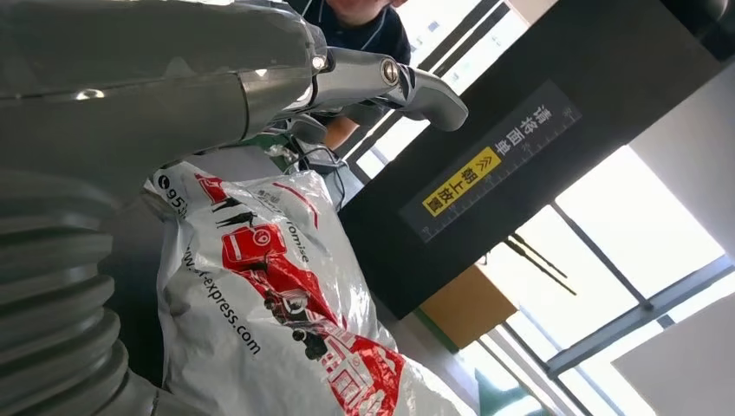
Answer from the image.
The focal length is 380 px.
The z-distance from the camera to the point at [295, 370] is 16.2 cm.
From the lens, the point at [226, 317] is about 16.3 cm away.
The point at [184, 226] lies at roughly 18.0 cm from the camera.
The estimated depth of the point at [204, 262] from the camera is 17.2 cm.
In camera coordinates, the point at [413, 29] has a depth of 260.9 cm.
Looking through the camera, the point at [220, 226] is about 18.2 cm away.
